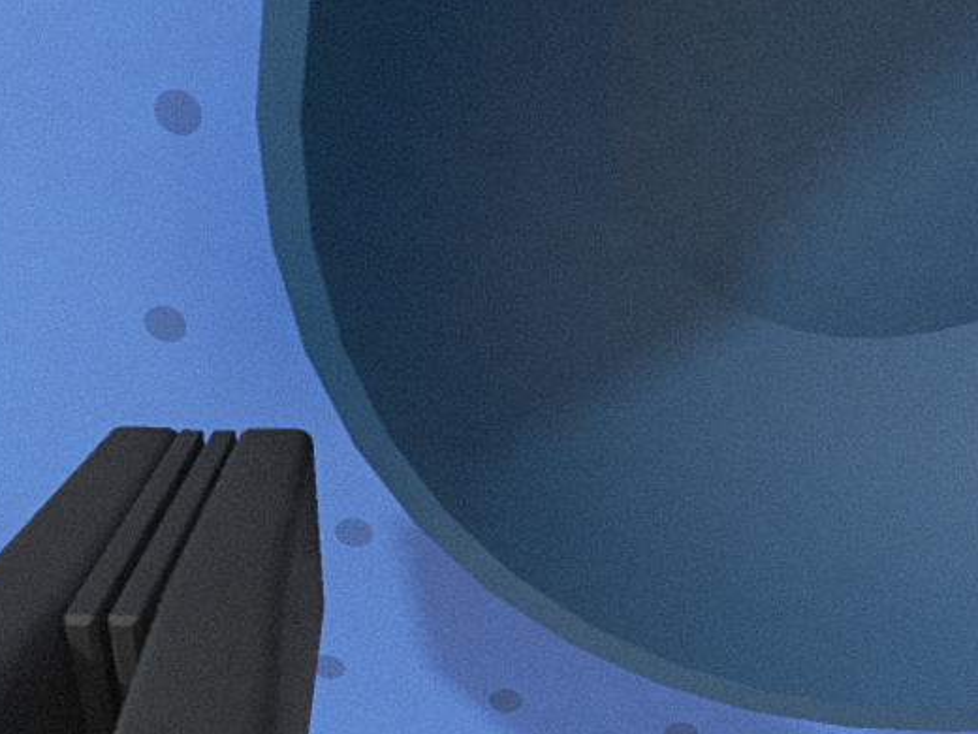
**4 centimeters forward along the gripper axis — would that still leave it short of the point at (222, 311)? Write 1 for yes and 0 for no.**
0

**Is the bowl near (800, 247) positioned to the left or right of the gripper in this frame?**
Right

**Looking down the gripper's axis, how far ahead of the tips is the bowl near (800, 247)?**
1.2 centimeters

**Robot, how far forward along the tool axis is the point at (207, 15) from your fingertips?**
1.5 centimeters

